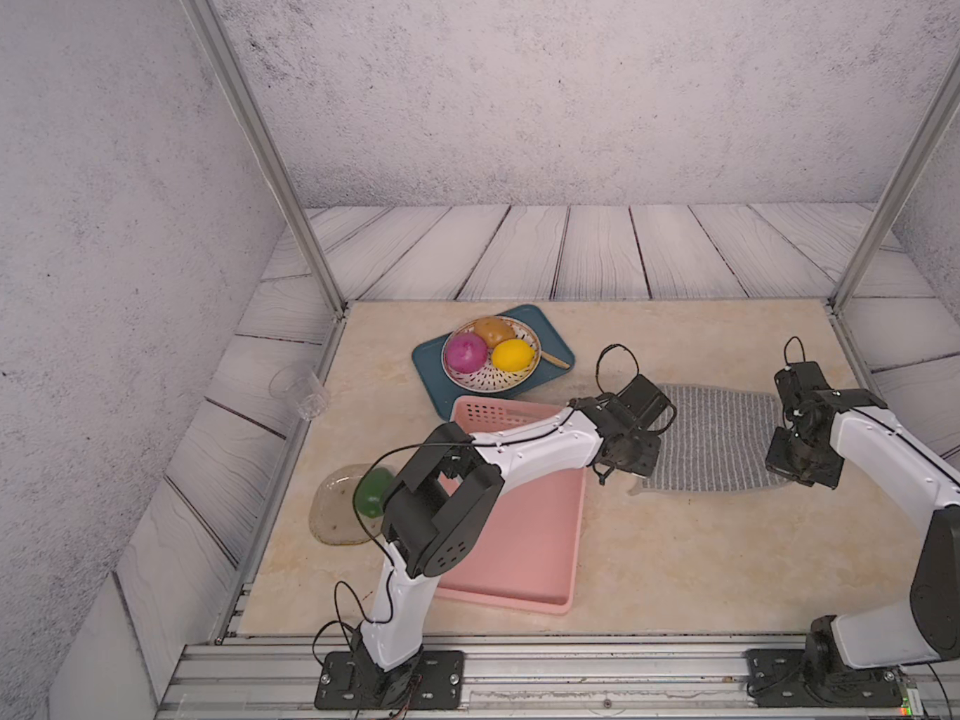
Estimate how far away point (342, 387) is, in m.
1.09
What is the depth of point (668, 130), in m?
0.96
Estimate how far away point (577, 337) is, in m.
1.18
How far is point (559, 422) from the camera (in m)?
0.63
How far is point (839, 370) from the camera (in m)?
1.11
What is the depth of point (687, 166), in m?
1.02
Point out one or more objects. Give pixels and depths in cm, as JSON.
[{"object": "purple toy fruit", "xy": [465, 352], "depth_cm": 105.7}, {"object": "brown toy fruit", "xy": [494, 331], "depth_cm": 111.0}, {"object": "clear plastic cup", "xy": [299, 385], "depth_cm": 104.8}, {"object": "teal rectangular tray", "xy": [549, 341], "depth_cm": 115.4}, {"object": "patterned ceramic plate", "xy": [488, 379], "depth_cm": 108.4}, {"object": "aluminium base rail", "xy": [446, 676], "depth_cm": 74.1}]
